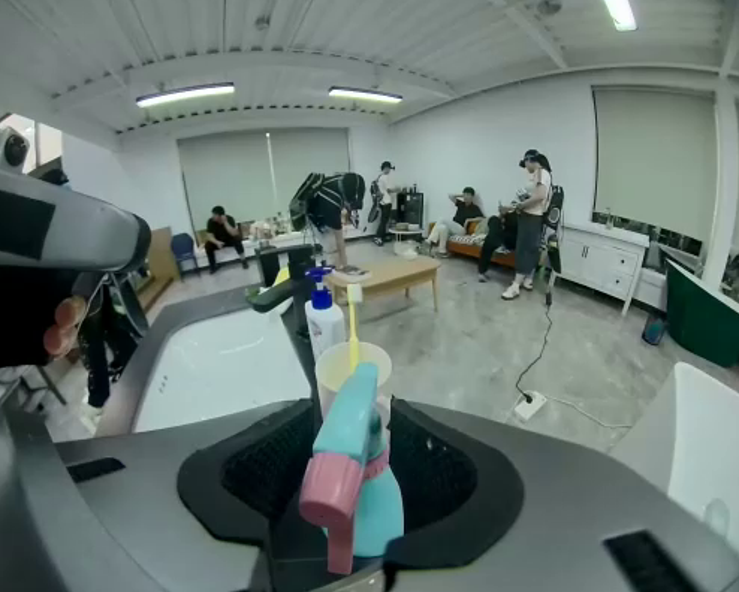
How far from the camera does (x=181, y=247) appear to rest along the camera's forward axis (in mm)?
3121

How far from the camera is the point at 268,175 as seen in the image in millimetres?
3762

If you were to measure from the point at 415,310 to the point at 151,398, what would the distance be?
76.19 inches

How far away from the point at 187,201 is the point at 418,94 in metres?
4.54

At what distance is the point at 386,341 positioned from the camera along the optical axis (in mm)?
1623

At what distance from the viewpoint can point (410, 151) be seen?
425.6 centimetres

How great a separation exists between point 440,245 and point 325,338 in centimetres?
348.2

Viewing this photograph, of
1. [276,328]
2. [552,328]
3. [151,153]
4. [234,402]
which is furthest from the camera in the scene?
[151,153]

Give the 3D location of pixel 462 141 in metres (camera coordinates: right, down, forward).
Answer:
(1.615, -2.571, 3.259)

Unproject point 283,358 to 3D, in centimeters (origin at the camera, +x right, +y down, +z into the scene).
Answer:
(-16.9, 12.4, 41.9)

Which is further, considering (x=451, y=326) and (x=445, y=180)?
(x=445, y=180)

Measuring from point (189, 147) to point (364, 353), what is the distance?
16.150 feet

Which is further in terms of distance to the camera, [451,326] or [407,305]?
[407,305]

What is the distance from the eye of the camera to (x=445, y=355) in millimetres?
1476

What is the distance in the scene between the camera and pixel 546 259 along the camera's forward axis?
7.938 feet

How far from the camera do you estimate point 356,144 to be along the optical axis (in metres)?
4.28

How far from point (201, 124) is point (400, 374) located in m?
4.91

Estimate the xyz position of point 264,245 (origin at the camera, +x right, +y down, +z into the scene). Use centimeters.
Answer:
(-31.4, -15.1, 62.3)

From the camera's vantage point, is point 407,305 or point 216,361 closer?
point 216,361

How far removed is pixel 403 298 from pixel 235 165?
387.1 cm

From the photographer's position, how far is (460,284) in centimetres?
251.3

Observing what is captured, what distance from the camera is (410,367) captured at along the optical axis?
138.3 centimetres

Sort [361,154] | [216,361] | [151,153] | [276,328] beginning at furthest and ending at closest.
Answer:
[361,154]
[151,153]
[276,328]
[216,361]
